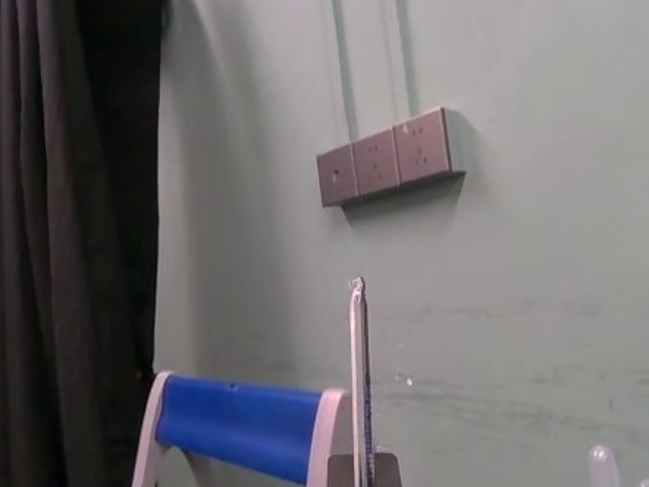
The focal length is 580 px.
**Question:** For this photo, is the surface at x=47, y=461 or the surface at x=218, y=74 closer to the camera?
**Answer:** The surface at x=47, y=461

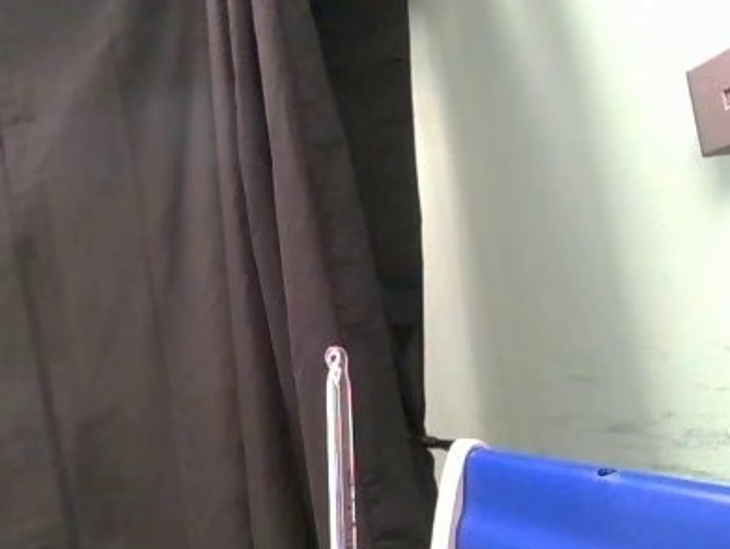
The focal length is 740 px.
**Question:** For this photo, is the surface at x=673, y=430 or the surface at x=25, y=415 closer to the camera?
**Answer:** The surface at x=673, y=430

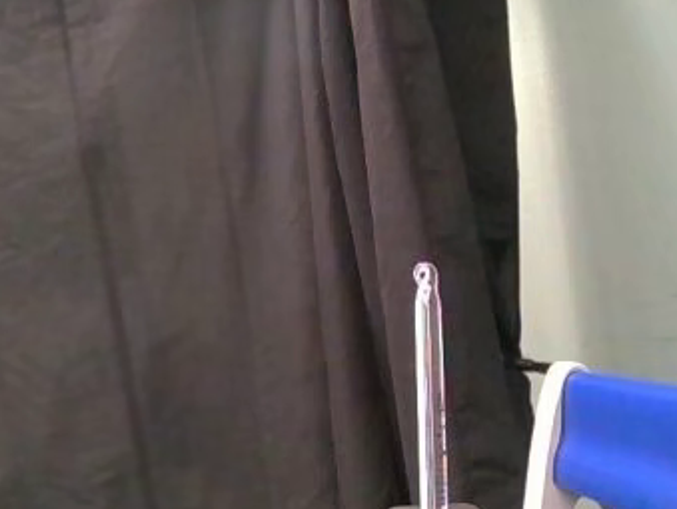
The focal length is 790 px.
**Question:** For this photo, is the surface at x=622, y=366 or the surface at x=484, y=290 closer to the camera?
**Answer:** The surface at x=484, y=290

